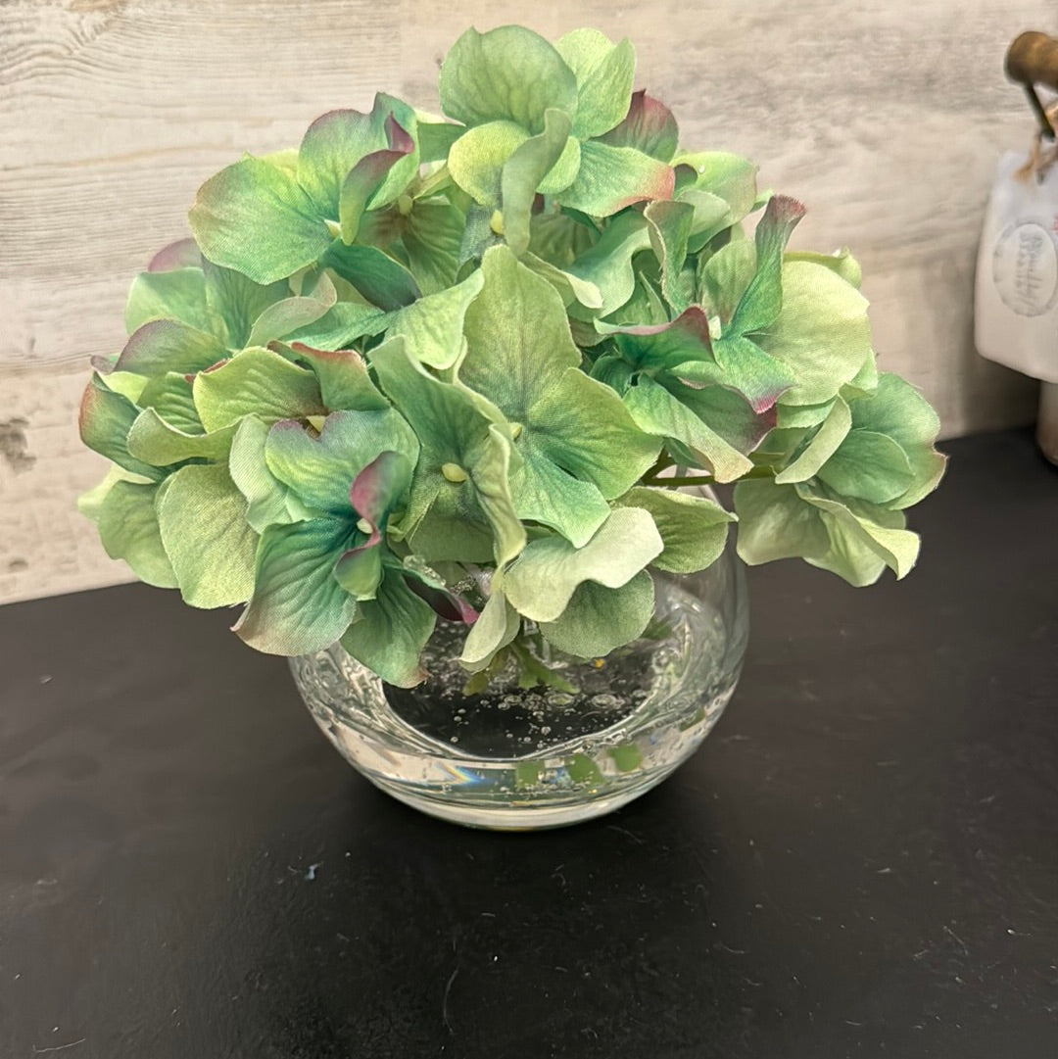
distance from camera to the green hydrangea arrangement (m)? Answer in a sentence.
By my estimate, the green hydrangea arrangement is 0.369 metres from the camera.
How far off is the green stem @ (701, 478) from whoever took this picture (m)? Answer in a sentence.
From the viewpoint of this photo, the green stem @ (701, 478) is 0.411 metres away.
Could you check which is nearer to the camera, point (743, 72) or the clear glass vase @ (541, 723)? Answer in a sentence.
The nearer to the camera, of point (743, 72) and the clear glass vase @ (541, 723), is the clear glass vase @ (541, 723).
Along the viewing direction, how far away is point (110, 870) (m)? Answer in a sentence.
Seen from the camera, point (110, 870) lies at a depth of 0.486 metres.
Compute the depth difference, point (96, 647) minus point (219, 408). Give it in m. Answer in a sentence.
The depth of point (96, 647) exceeds that of point (219, 408) by 0.225 metres.
